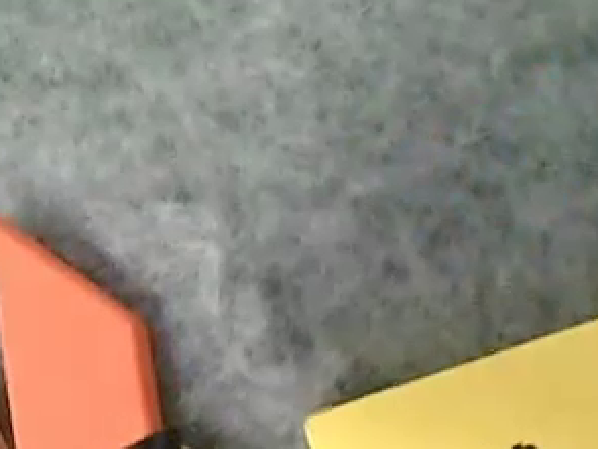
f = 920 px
Operator: Depth reading at the orange parallelogram at 68,360?
Robot: 16.1 centimeters
Operator: The spot at 110,23 nearer to the lens than the yellow triangle at 479,421?
Robot: no
Operator: Say whether the spot at 295,25 is located less than 40 centimeters from the camera that shot this.
Robot: yes
Operator: Quick one: depth of the spot at 84,421?
Robot: 15.9 centimeters
Operator: distance camera the spot at 289,122
Robot: 16.1 centimeters
